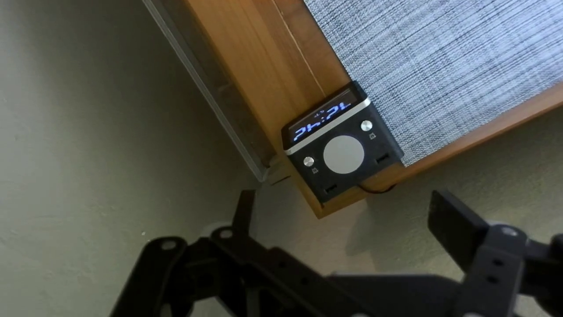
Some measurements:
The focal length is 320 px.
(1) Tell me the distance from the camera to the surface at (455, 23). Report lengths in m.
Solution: 0.329 metres.
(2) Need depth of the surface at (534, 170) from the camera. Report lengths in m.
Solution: 0.395 metres.
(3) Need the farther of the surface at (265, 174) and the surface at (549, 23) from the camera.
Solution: The surface at (265, 174).
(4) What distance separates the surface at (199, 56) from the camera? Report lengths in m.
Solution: 0.964 metres.
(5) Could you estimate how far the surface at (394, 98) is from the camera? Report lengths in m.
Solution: 0.359 metres.
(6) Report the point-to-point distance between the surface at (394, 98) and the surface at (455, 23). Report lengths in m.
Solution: 0.093 metres.
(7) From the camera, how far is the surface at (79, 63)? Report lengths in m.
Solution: 0.506 metres.
